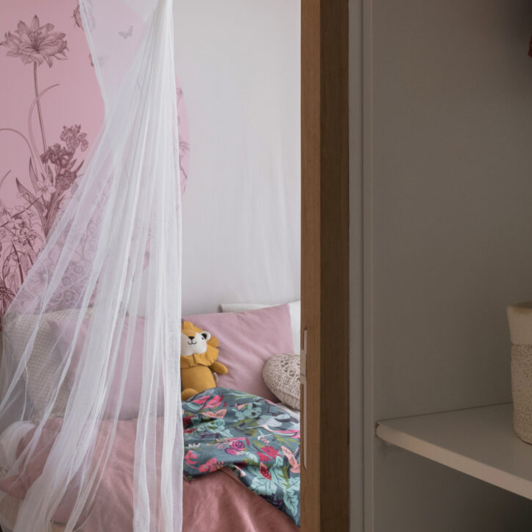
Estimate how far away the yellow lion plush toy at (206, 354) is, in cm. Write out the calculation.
Opposite edges: (184, 319), (188, 399)
Actual size ≈ 28.2 cm
Apparent size = √((188 − 184)² + (399 − 319)²) = 80 px
Focal length ≈ 1180 px
Distance from the camera = focal length × actual size ÷ apparent size = 1180 × 28.2 ÷ 80 = 415.9 cm
